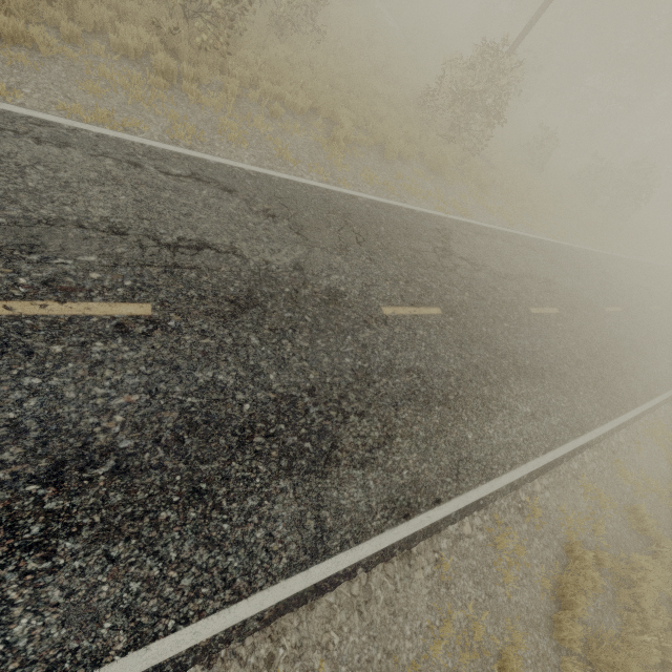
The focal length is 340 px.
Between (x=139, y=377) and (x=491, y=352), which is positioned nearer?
(x=139, y=377)

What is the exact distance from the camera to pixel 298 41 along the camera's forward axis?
11172 millimetres

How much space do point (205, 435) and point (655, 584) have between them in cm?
856

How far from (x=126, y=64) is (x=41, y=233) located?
5.23m

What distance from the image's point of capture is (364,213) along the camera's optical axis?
8.30 m

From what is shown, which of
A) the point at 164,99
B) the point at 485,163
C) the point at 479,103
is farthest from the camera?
the point at 485,163

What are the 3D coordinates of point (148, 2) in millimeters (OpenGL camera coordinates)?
(-4480, 7969, -8031)

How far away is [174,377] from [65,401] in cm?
108

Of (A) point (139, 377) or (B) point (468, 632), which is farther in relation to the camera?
(B) point (468, 632)

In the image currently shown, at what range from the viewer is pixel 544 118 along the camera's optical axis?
28.9m

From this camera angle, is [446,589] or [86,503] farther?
[446,589]

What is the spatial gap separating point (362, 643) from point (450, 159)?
1377 cm

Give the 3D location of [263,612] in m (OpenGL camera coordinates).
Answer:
(-0.79, -2.98, -3.62)

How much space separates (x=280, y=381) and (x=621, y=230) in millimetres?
27686

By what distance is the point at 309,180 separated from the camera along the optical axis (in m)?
7.96

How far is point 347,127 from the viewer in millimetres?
9781

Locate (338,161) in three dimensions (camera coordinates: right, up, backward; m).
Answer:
(0.07, 4.71, -9.05)

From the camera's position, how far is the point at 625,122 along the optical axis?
3241 cm

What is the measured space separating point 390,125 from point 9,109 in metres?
10.6

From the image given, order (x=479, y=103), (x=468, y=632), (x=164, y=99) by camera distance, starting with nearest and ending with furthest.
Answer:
(x=468, y=632) < (x=164, y=99) < (x=479, y=103)

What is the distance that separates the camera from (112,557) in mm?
3211

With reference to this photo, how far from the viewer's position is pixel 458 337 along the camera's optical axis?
7.55 m

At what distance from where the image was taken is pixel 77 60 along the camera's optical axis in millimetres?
6414
